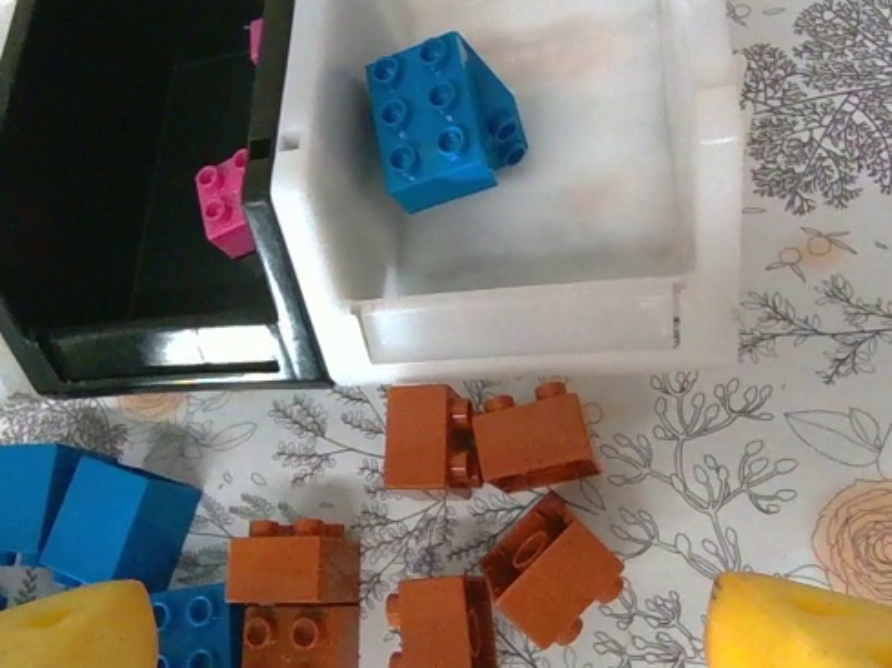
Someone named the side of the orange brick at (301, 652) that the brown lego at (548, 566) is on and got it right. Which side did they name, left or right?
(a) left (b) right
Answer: b
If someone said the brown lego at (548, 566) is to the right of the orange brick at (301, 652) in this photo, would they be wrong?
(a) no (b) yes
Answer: a
